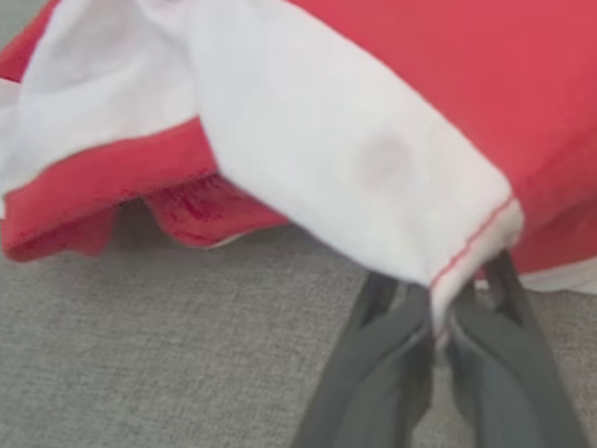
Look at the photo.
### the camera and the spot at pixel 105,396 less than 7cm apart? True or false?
false

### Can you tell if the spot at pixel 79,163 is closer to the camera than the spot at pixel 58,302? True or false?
true

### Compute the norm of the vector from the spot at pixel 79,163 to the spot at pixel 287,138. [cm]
6.3

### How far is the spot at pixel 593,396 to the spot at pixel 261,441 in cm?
7.2

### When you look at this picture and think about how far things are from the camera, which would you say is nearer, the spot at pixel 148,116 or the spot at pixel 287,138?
spot at pixel 287,138

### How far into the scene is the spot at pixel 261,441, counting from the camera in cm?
15.3

